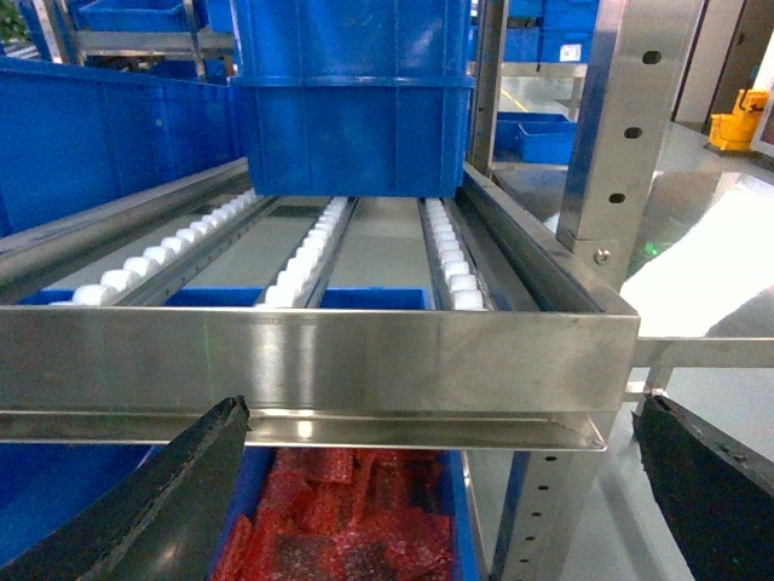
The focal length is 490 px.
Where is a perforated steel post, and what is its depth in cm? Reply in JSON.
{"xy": [623, 121], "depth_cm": 34.3}
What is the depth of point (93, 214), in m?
0.522
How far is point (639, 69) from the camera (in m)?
0.325
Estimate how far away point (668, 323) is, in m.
0.522
